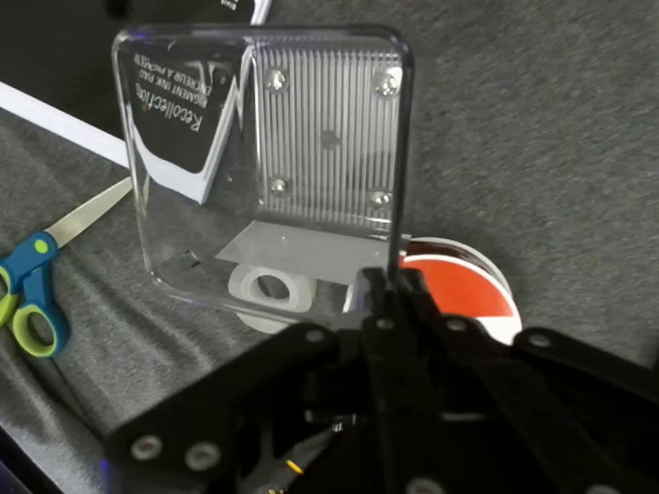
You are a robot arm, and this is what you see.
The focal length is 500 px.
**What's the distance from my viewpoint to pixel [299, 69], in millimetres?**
About 190 mm

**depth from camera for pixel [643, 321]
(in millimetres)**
About 292 mm

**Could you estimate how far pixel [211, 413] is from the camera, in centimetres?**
About 9.2 cm

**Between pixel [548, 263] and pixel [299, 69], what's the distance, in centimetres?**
About 18.2 cm

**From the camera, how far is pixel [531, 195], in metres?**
About 0.275 m

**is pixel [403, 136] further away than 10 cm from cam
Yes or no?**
Yes

